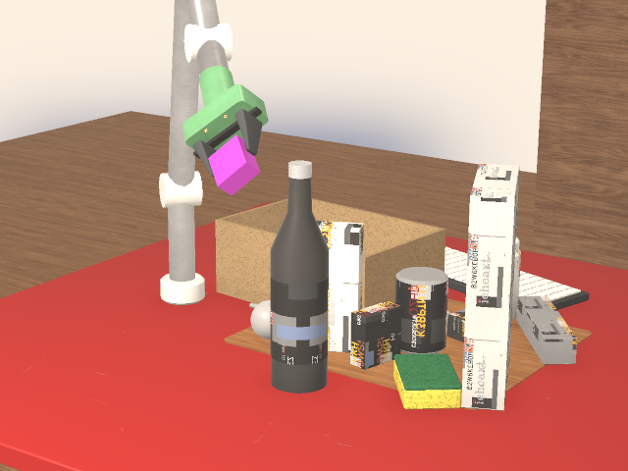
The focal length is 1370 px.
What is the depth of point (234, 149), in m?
1.74
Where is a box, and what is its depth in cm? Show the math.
Pixel: (490, 286)
Edges: (483, 408), (495, 165)
Span in pixels = sqrt((495 - 483)^2 + (408 - 165)^2) = 243 px
Physical span ≈ 32.0 cm
Distance from the camera = focal length * physical span / span in pixels = 1370 * 32.0 / 243 = 180.4 cm
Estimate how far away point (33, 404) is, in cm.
175.6
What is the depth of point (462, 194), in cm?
640.8
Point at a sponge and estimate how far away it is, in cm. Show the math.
Pixel: (427, 381)
Edges: (395, 381), (459, 381)
Span in pixels = 459 - 395 = 64 px
Physical span ≈ 8.6 cm
Distance from the camera = focal length * physical span / span in pixels = 1370 * 8.6 / 64 = 184.1 cm
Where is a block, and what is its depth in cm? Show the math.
Pixel: (234, 166)
Edges: (218, 149), (247, 183)
Span in pixels = sqrt((247 - 218)^2 + (183 - 149)^2) = 45 px
Physical span ≈ 6.0 cm
Distance from the camera = focal length * physical span / span in pixels = 1370 * 6.0 / 45 = 182.7 cm
